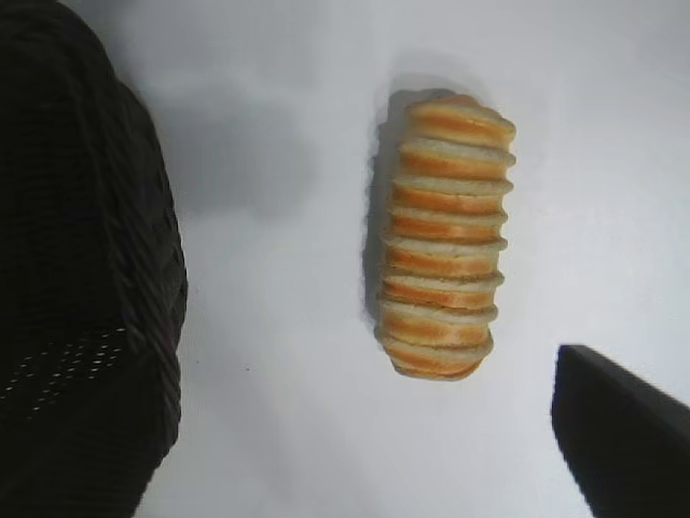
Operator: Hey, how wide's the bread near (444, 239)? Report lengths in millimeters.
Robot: 58mm
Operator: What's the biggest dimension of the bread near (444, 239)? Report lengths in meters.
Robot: 0.139m
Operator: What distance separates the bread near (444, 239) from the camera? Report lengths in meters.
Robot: 0.257m
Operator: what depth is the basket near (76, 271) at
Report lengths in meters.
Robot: 0.296m
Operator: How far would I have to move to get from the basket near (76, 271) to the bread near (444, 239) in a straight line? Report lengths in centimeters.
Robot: 19.4cm
